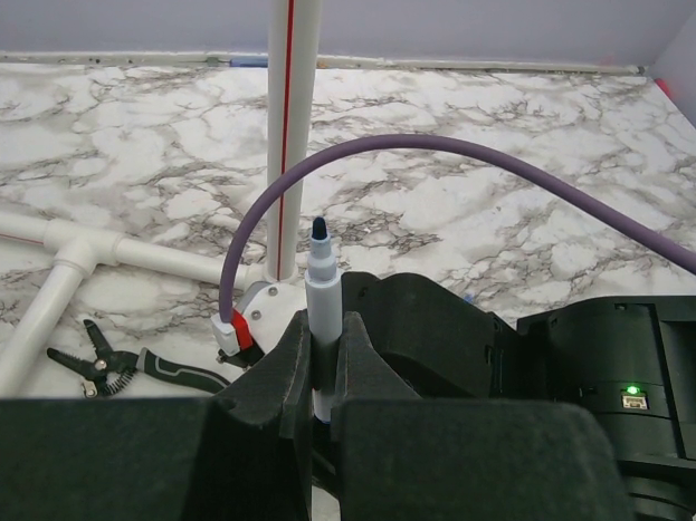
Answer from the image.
depth at pixel (x=239, y=295): 439 mm
nearest pick (pixel (x=280, y=263), pixel (x=527, y=228)): pixel (x=280, y=263)
pixel (x=532, y=347) distance from lens: 203 mm
closer to camera (pixel (x=346, y=355) vs pixel (x=361, y=135)): pixel (x=346, y=355)
